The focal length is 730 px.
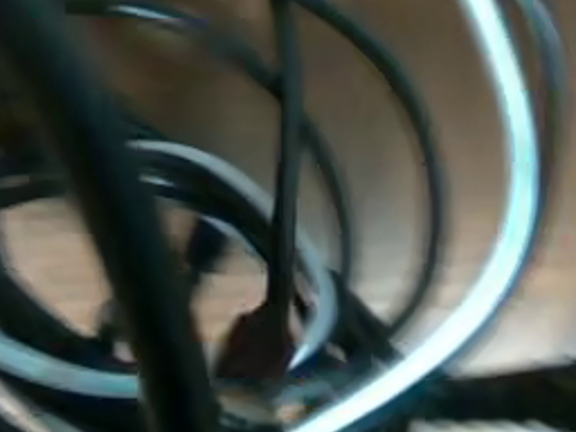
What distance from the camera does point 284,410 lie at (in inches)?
6.18

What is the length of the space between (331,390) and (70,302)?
0.066 metres

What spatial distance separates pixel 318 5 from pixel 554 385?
11.1cm

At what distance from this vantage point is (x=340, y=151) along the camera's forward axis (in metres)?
0.233

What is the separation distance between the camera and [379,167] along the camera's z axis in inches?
9.84

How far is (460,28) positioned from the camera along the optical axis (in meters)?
0.258

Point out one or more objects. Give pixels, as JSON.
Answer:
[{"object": "white cable", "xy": [514, 140]}, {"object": "black cable", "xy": [358, 32]}]

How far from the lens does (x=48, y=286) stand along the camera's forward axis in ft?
0.554

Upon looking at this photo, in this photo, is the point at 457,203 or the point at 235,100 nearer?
the point at 235,100

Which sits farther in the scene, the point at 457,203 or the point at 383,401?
the point at 457,203

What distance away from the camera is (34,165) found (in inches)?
5.91

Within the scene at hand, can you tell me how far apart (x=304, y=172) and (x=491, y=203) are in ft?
0.391

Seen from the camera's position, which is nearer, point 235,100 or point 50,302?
point 50,302

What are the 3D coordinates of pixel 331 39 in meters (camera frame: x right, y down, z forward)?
(0.012, -0.051, 0.214)

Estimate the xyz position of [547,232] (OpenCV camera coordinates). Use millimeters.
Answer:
(122, 8, 359)

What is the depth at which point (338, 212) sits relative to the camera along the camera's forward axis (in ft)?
0.755

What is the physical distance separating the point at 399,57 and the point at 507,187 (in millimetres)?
106

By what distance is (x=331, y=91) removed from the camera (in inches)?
8.70
